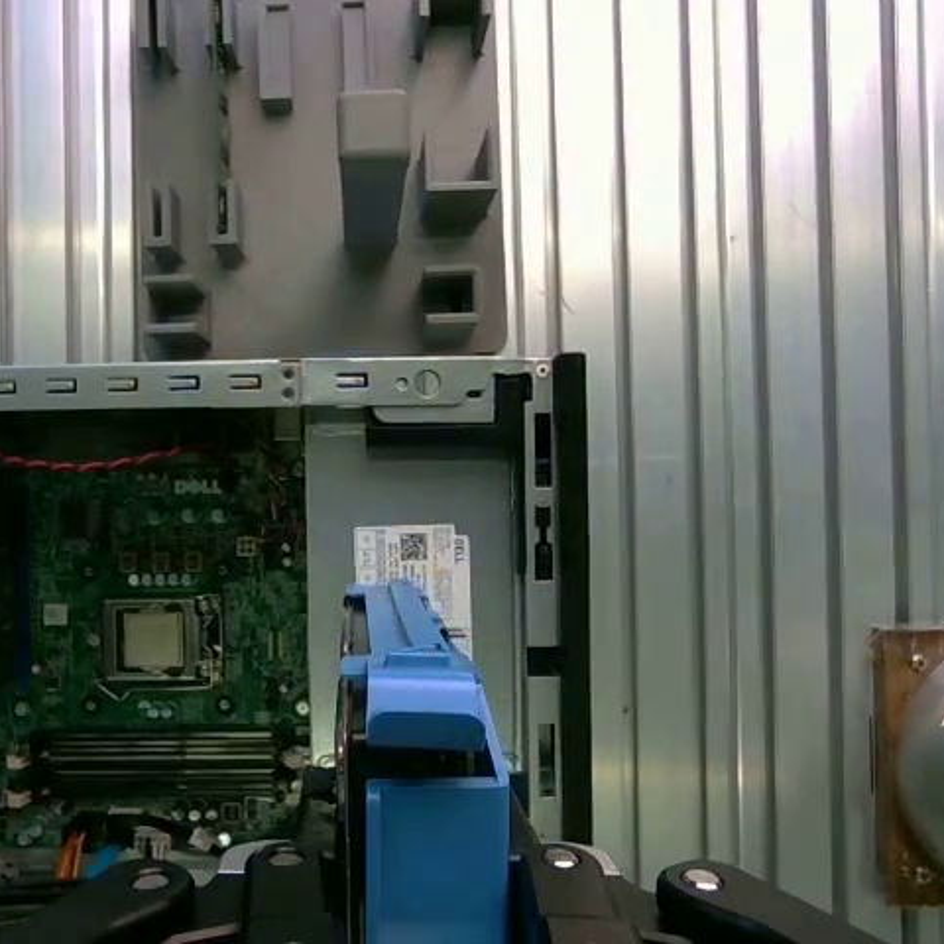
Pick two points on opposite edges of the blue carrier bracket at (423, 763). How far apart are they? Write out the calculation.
Physical size ≈ 1.9 cm
Edge pixels: (367, 768), (502, 758)
Apparent size = √((502 - 367)² + (768 - 758)²) = 135 px
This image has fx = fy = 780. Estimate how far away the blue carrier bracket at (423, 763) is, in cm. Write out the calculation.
Distance = focal length · physical size / apparent size = 780 · 1.9 / 135 = 11.0 cm
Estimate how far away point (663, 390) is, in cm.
44.7
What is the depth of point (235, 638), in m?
0.43
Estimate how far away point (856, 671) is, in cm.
44.5
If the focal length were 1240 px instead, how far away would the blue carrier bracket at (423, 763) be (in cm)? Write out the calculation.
Distance = focal length · physical size / apparent size = 1240 · 1.9 / 135 = 17.5 cm
